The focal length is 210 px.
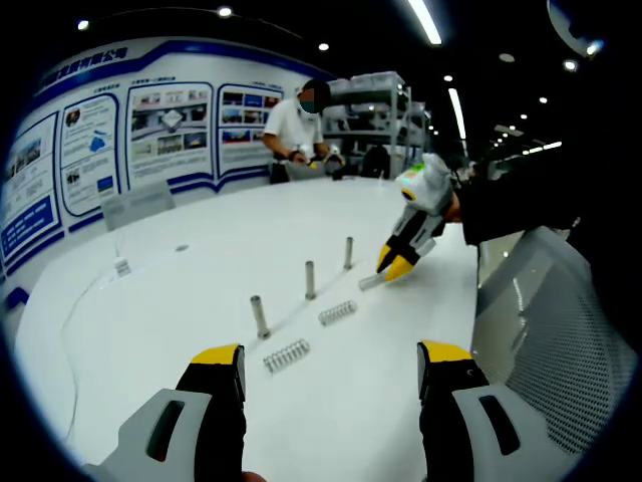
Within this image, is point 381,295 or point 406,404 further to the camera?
point 381,295

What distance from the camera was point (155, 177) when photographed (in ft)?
4.743

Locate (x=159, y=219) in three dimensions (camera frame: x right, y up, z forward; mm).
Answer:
(-701, 115, 681)

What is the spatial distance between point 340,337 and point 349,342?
0.013 m

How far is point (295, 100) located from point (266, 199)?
0.990m

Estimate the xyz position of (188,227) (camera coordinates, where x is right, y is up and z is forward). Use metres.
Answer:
(-0.453, 0.063, 0.582)

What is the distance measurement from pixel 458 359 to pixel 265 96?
288.1 centimetres

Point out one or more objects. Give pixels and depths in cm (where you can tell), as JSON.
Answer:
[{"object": "person", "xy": [298, 125], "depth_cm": 139.9}, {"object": "mesh chair", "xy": [562, 332]}]

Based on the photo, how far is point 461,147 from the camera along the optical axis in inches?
144.70

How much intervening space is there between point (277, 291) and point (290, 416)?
196mm

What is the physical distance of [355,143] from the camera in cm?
294.4

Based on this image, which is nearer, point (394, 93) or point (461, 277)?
point (461, 277)

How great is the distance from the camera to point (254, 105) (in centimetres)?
202.0

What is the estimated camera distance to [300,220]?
2.086 feet

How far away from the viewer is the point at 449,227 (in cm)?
62.8

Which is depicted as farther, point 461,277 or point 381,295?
point 461,277

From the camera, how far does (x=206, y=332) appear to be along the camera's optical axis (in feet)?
0.739

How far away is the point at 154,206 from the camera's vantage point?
81.6 cm
